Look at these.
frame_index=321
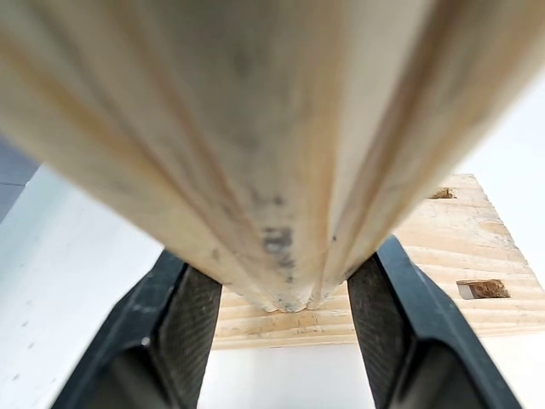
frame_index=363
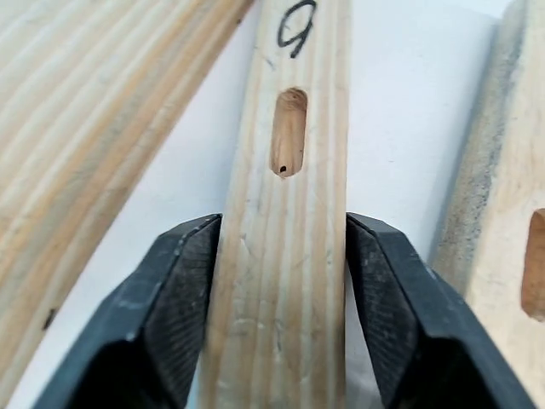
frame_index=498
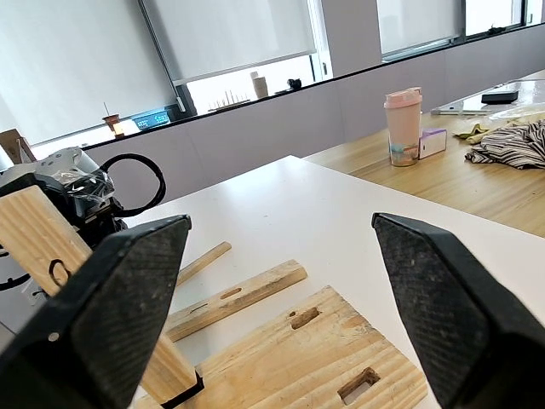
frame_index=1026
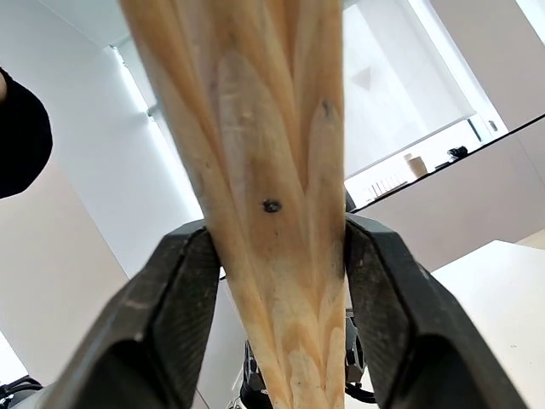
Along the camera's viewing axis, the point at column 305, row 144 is 6.5 centimeters out.
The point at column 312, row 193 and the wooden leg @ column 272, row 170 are 1.3 centimeters apart.
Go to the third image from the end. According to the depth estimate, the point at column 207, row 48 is 12.5 centimeters from the camera.
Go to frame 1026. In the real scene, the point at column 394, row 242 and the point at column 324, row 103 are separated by 4.0 centimeters, point to point.
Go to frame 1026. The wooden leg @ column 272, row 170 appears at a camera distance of 6.7 centimeters.
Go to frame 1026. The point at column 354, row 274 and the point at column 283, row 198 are 3.3 centimeters apart.
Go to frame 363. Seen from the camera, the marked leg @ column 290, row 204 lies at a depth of 8.6 centimeters.
